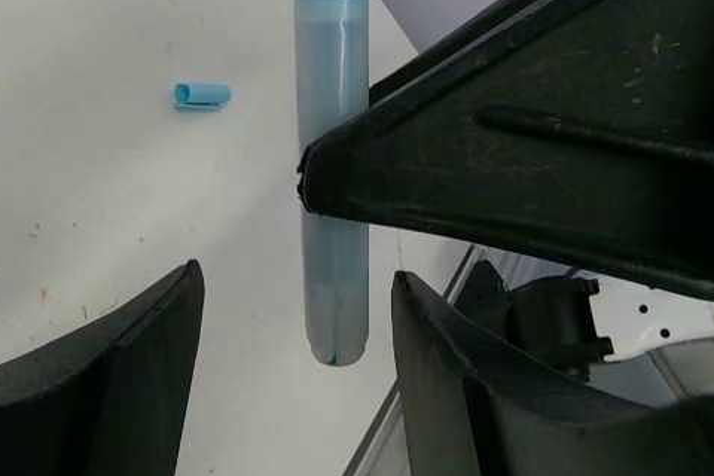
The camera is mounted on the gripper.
(1) Starting from the middle of the photo, should the arm slide left or right to touch the light blue cap near (208, 97)?
Solution: left
(2) If the photo were mistakenly rotated 180 degrees and then flipped top-to-bottom, which side of centre would the light blue cap near (208, 97) be on, right or left?
Solution: right
